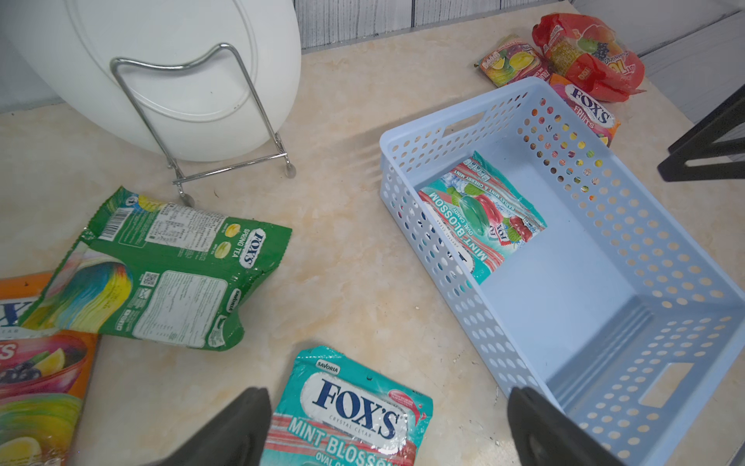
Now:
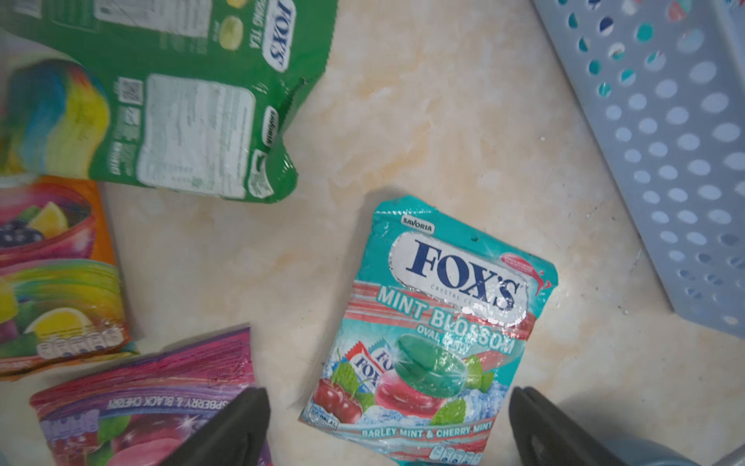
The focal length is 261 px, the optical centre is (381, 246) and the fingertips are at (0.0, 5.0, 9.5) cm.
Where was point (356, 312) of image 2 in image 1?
[270, 442]
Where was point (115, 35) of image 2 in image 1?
[153, 249]
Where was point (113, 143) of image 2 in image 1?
[125, 310]
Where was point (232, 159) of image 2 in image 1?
[202, 321]
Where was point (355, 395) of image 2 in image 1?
out of view
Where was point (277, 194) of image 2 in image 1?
[227, 345]
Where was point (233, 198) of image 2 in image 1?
[195, 347]
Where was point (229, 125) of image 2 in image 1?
[206, 300]
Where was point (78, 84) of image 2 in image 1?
[118, 275]
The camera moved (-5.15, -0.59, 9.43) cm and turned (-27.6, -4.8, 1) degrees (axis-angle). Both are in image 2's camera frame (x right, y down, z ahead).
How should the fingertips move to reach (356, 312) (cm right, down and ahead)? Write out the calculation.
In image 1: (270, 442)
Lens distortion: small, but non-square pixels can throw off triangulation
Estimated depth ~ 17.1 cm
Right of the camera ~ -1.6 cm
Down from the camera ~ 4.1 cm
From the fingertips = (right, down, depth) - fingertips = (-1.6, 4.1, 17.1) - (0.0, 5.0, 9.5) = (-1.6, -0.9, 7.6) cm
If I closed now, would that point be between the fingertips? no
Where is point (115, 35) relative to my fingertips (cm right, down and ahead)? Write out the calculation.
In image 1: (153, 249)
Lens distortion: small, but non-square pixels can throw off triangulation
Estimated depth ~ 14.0 cm
Right of the camera ~ -14.2 cm
Down from the camera ~ -10.6 cm
From the fingertips = (right, down, depth) - fingertips = (-14.2, -10.6, 14.0) - (0.0, 5.0, 9.5) = (-14.2, -15.6, 4.5) cm
If I closed now, would that point be between the fingertips? no
